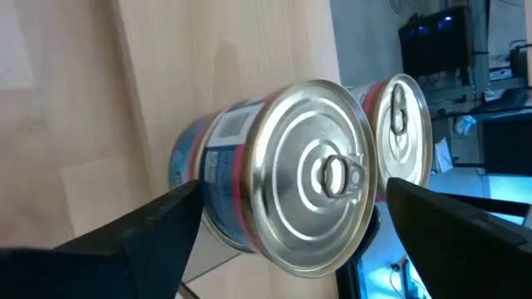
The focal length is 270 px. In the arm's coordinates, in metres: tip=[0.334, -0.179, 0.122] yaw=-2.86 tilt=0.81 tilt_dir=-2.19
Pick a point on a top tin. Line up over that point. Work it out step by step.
Top tin: pixel (286, 169)
Spot straight below the gripper: (291, 196)
Error right in the image ≈ -0.004 m
Error up in the image ≈ 0.011 m
Image right, in the arm's axes = (cos(yaw), sin(yaw)) = (cos(-2.86), sin(-2.86)) = (-0.961, -0.278)
Image up, in the arm's axes = (-sin(yaw), cos(yaw)) = (0.278, -0.961)
Move = error right × image right + error up × image up = -0.004 × (-0.961, -0.278) + 0.011 × (0.278, -0.961) = (0.007, -0.009) m
New position = tip + move = (0.334, -0.179) + (0.007, -0.009) = (0.341, -0.188) m
Distance to move = √(0.007² + (-0.009)²) = 0.011 m
Lined up before moving (within 0.02 m)? 0.011 < 0.02, so yes
